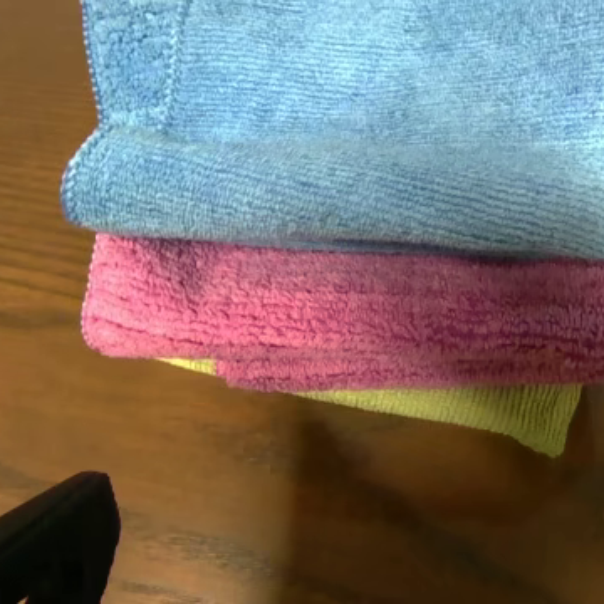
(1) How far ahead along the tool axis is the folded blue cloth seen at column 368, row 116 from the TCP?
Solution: About 81 mm, forward only.
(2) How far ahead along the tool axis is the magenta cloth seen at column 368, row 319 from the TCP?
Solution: About 56 mm, forward only.
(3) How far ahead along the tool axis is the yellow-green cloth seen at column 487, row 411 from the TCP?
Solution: About 64 mm, forward only.
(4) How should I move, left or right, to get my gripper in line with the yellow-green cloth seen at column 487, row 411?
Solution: Right!
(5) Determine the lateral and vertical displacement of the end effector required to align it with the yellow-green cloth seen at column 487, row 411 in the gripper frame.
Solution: Go 41 mm right and 31 mm down.
